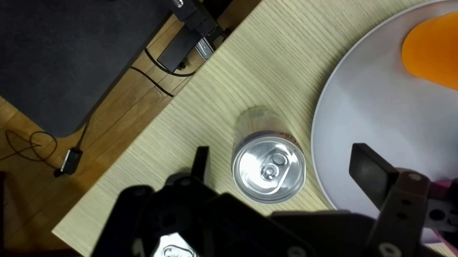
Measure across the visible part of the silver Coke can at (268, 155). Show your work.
True size ≈ 5.2 cm
Endpoints: (232, 155), (303, 155)
Apparent size = 303 − 232 = 71 px
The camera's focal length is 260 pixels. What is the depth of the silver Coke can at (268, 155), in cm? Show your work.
Distance = focal length × true size ÷ apparent size = 260 × 5.2 ÷ 71 = 19.0 cm
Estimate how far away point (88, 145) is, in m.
1.100
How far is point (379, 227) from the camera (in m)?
0.080
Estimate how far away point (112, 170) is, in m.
0.311
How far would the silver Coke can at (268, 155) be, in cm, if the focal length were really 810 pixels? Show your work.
Distance = focal length × true size ÷ apparent size = 810 × 5.2 ÷ 71 = 59.3 cm
